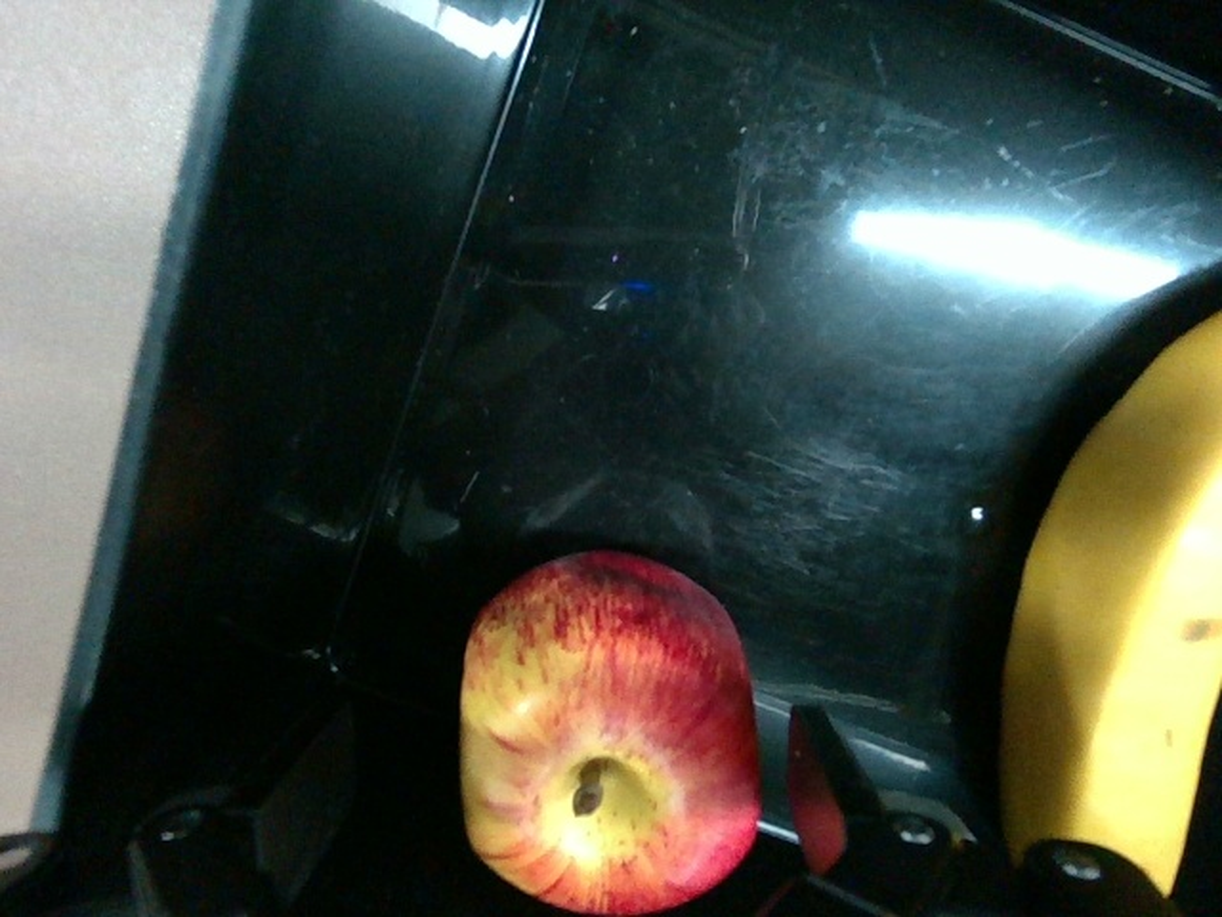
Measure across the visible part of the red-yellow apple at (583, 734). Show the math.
Real size ~ 5.8 cm
Edges: (460, 738), (755, 729)
Apparent size = sqrt((755 - 460)**2 + (738 - 729)**2) = 295 px
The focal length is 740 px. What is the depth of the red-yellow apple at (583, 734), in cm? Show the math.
Depth = focal length * real size / apparent size = 740 * 5.8 / 295 = 14.5 cm
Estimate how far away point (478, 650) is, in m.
0.149
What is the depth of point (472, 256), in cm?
17.7
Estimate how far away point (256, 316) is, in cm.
10.4
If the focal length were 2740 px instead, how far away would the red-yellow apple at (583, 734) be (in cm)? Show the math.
Depth = focal length * real size / apparent size = 2740 * 5.8 / 295 = 53.9 cm
